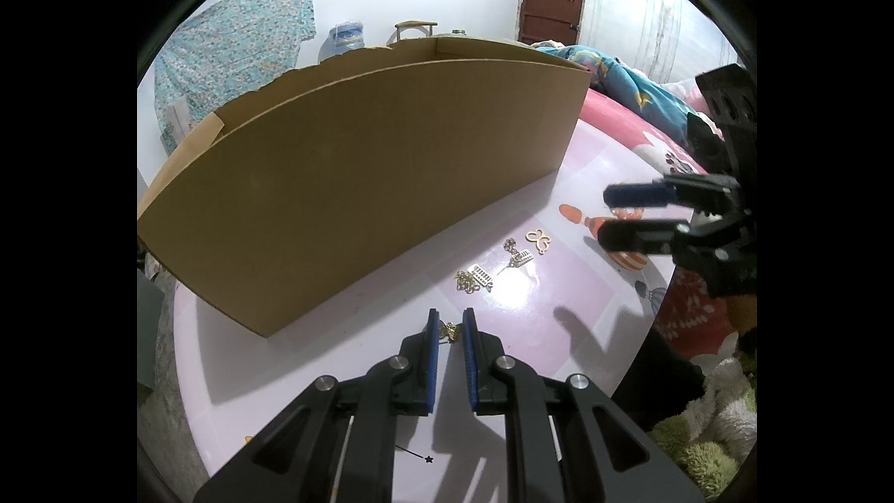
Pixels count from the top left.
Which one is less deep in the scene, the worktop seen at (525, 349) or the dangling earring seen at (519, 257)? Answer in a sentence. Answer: Of the dangling earring seen at (519, 257) and the worktop seen at (525, 349), the one nearer the lens is the worktop.
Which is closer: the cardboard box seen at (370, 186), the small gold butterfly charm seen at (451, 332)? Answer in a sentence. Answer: From the camera's viewpoint, the closer of the cardboard box seen at (370, 186) and the small gold butterfly charm seen at (451, 332) is the cardboard box.
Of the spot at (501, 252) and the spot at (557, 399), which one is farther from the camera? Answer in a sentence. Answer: Comparing the spot at (557, 399) with the spot at (501, 252), the object at greater depth is the spot at (501, 252).
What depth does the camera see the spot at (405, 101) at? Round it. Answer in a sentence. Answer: The spot at (405, 101) has a depth from the camera of 7 centimeters.
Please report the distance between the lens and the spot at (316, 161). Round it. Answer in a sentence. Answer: The spot at (316, 161) lies at roughly 7 centimeters from the camera.
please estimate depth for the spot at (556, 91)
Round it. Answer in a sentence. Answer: Relative to the camera, the spot at (556, 91) sits at a depth of 12 centimeters.
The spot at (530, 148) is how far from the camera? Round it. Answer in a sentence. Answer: The spot at (530, 148) appears at a camera distance of 15 centimeters.
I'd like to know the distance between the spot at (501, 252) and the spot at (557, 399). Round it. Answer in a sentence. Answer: As the crow flies, the spot at (501, 252) to the spot at (557, 399) is 11 centimeters.
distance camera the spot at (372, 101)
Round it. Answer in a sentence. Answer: From where the picture was taken, the spot at (372, 101) is about 7 centimeters away.
